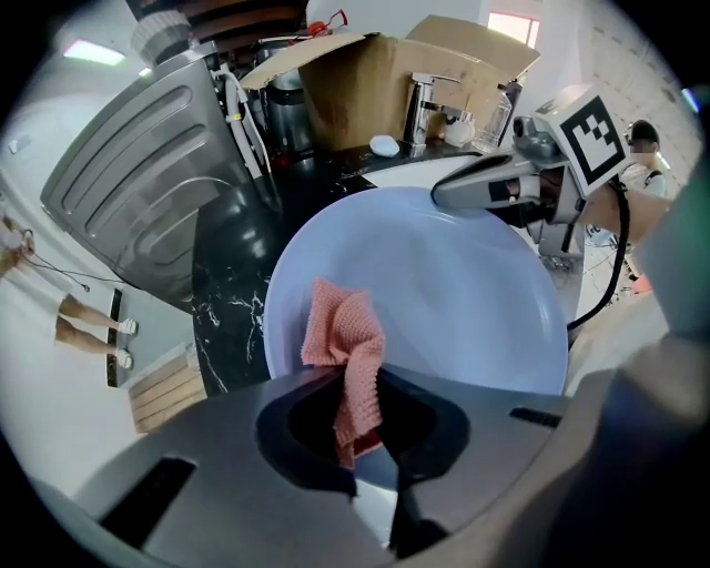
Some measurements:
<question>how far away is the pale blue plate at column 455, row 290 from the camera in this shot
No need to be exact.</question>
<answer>about 6 inches</answer>
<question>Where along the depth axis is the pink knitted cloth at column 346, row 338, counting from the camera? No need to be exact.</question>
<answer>about 4 inches</answer>
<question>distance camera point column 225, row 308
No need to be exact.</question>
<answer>about 5 inches</answer>
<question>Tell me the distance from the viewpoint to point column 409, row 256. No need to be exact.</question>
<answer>about 6 inches</answer>
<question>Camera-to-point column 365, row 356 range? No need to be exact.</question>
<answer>about 4 inches</answer>
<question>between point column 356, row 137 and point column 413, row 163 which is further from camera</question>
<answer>point column 356, row 137</answer>
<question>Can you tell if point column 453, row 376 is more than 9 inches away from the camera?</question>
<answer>no</answer>
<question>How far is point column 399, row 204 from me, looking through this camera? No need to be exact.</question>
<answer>about 7 inches</answer>
